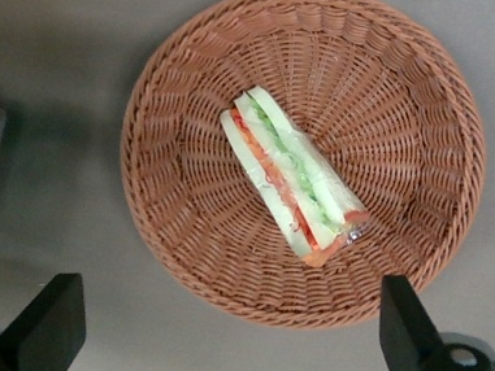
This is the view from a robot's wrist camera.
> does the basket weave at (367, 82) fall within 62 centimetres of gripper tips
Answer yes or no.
Yes
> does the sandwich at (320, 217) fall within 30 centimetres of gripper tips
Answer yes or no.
Yes
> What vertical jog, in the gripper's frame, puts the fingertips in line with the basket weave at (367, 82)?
Up by 4.0 centimetres
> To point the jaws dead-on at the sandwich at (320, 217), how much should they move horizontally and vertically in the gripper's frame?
Right by 4.5 centimetres; down by 4.3 centimetres
